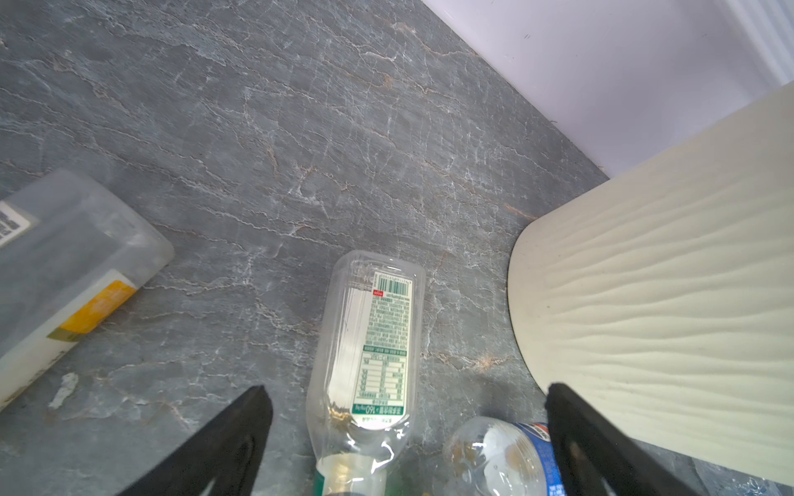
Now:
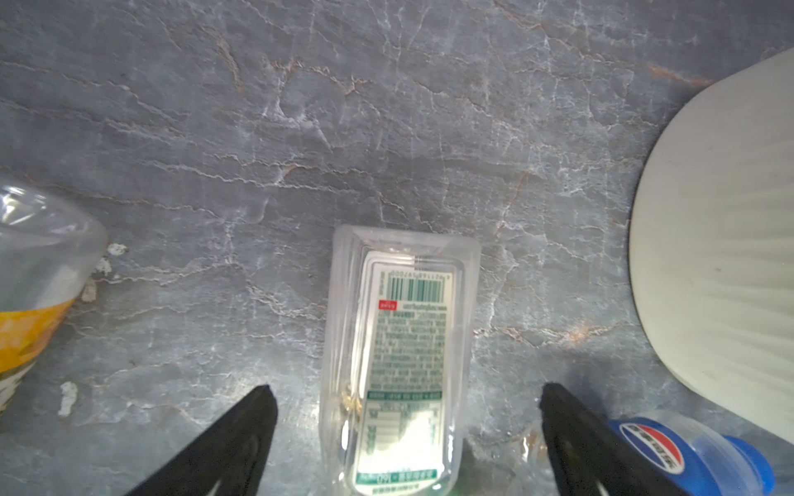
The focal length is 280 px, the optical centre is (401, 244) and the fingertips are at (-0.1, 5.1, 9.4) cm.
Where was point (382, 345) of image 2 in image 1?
[373, 317]
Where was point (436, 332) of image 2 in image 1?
[404, 313]
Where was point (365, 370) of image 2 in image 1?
[362, 332]
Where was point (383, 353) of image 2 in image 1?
[374, 321]
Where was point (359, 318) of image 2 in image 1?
[359, 299]
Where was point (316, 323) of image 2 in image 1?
[304, 337]
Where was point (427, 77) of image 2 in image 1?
[389, 190]
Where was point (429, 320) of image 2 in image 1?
[400, 305]
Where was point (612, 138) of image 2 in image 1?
[491, 239]
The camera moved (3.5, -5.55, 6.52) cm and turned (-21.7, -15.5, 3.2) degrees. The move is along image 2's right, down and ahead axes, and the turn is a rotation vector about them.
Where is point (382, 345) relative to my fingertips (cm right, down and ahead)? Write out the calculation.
Same point in image 1: (373, 317)
Lens distortion: small
Corrected for the turn = (373, 317) rotated by (21.7, 15.5, -3.2) degrees = (451, 208)
Disparity in y = 208 − 345 = -137 px
Pixels from centre = 208 − 244 = -36 px
Depth = (focal length × move down − pixels from centre × move ahead) / disparity = (280 × (-5.55) − (-36) × 6.52) / (-137) = (-1554 − (-234.72)) / (-137) = -1319.28 / (-137) = 9.6 cm
Right of the camera ≈ -0.7 cm
Down from the camera ≈ 3.3 cm
Offset = (right, down, depth) − fingertips = (-0.7, 3.3, 9.6) − (-0.1, 5.1, 9.4) = (-0.6, -1.8, 0.2) cm
Between the fingers? maybe
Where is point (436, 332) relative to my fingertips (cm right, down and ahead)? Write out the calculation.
Same point in image 1: (404, 313)
Lens distortion: small
Corrected for the turn = (404, 313) rotated by (21.7, 15.5, -3.2) degrees = (483, 203)
Disparity in y = 203 − 332 = -129 px
Pixels from centre = 203 − 244 = -41 px
Depth = (focal length × move down − pixels from centre × move ahead) / disparity = (280 × (-5.55) − (-41) × 6.52) / (-129) = (-1554 − (-267.32)) / (-129) = -1286.68 / (-129) = 10.0 cm
Right of the camera ≈ 1.2 cm
Down from the camera ≈ 2.9 cm
Offset = (right, down, depth) − fingertips = (1.2, 2.9, 10.0) − (-0.1, 5.1, 9.4) = (1.3, -2.2, 0.6) cm
Between the fingers? maybe
